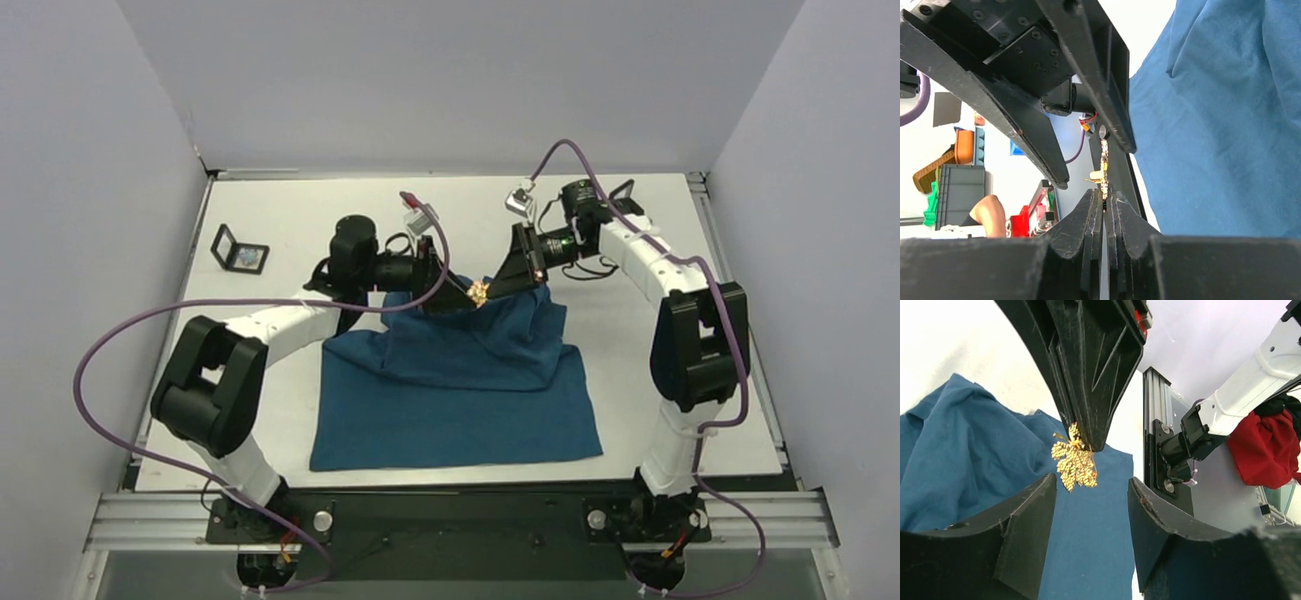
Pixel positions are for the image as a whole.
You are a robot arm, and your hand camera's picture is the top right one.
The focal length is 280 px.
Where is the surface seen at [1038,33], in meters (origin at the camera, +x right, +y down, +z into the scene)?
(-0.036, -0.068, 0.163)

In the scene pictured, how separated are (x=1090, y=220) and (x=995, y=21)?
0.402 feet

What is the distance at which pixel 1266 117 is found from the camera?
247 millimetres

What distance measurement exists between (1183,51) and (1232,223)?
0.189 m

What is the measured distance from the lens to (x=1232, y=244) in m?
0.032

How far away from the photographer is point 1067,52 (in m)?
0.139

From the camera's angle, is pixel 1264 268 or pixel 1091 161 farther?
pixel 1091 161

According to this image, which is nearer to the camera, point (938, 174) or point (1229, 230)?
point (1229, 230)

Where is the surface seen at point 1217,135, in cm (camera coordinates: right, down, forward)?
(12.8, -1.6, 30.3)

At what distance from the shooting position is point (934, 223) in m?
2.104

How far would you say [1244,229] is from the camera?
27.8cm

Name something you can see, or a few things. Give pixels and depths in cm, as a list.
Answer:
- brooch (1104,168): 14.2 cm

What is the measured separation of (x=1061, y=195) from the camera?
846 millimetres

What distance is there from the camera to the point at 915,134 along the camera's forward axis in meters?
2.427

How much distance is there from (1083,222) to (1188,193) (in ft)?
0.951

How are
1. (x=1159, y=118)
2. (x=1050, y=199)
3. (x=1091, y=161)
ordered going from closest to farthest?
(x=1159, y=118)
(x=1091, y=161)
(x=1050, y=199)

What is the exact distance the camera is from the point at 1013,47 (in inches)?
6.55

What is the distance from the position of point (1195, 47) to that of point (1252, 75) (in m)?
0.061
